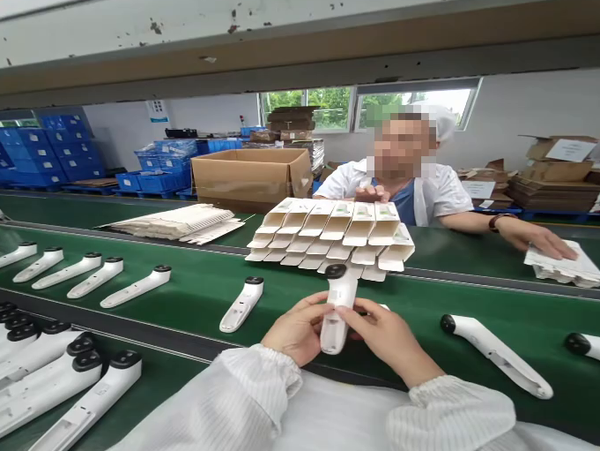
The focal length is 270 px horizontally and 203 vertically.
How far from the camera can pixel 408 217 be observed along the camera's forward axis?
100.6 centimetres

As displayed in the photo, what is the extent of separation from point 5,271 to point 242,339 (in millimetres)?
636

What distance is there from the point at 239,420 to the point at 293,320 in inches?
5.35

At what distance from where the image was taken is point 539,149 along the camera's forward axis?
122.98 inches

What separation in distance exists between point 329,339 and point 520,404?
0.853 feet

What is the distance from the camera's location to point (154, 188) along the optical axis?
390.7 centimetres

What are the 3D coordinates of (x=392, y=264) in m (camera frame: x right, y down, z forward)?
(0.182, 0.105, 0.552)

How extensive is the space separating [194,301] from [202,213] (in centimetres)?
44.2

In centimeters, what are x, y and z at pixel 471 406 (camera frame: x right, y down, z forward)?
(14.5, 20.4, 22.8)

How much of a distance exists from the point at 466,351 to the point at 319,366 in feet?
0.741

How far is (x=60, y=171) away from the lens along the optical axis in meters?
4.467

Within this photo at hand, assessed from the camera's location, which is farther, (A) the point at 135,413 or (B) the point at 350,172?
(B) the point at 350,172

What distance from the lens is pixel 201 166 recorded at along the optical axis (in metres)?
1.079

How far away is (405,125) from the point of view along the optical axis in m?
0.889

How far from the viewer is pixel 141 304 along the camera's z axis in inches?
18.89

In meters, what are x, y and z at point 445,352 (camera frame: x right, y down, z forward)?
(0.218, 0.252, 0.407)

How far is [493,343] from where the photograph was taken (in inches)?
14.92

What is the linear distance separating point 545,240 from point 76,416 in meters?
0.917

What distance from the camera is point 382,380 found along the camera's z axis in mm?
330
